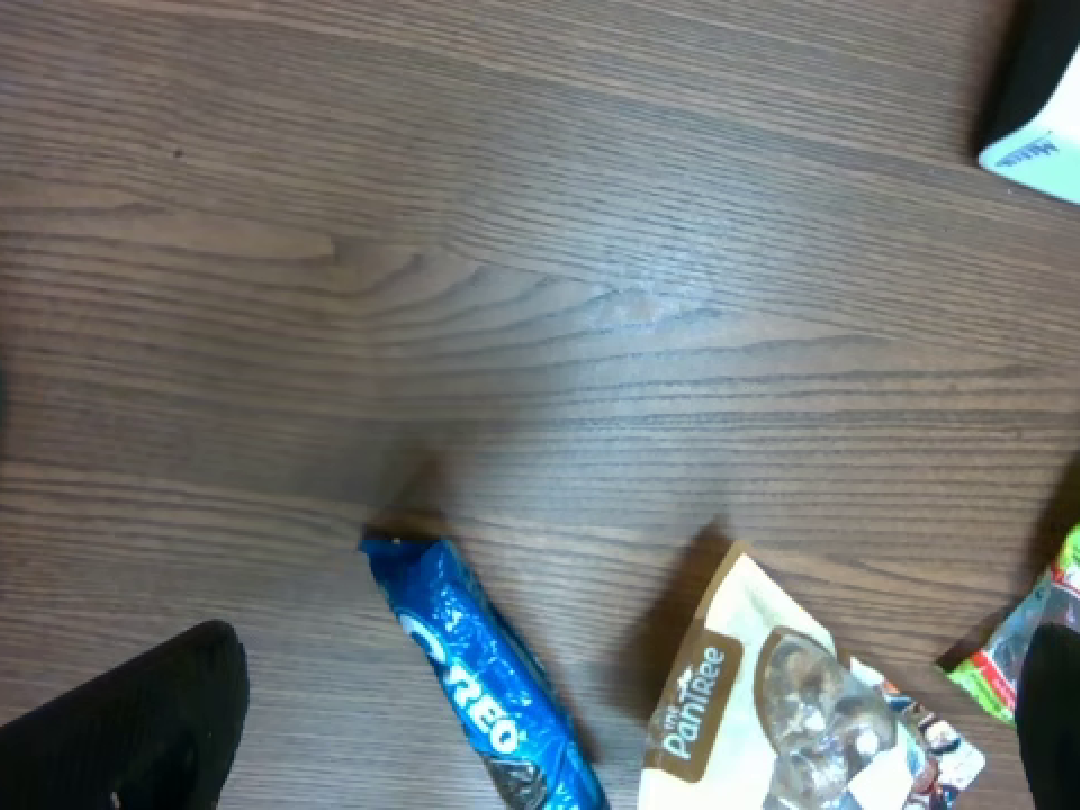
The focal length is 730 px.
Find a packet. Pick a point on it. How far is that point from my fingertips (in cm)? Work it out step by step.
Where the fingertips would meet: at (614, 666), depth ≈ 9.5 cm
Packet: at (516, 723), depth ≈ 33.8 cm
Forward = object depth − fingertip depth = 33.8 − 9.5 = 24.3 cm
Right of the fingertips ≈ -4.8 cm
Down from the fingertips ≈ 11.3 cm
Straight-line distance = √(forward² + right² + down²) = √(24.3² + (-4.8)² + 11.3²) = 27.2 cm
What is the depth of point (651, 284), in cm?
36.3
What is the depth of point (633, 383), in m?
0.367
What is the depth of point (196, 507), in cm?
34.0
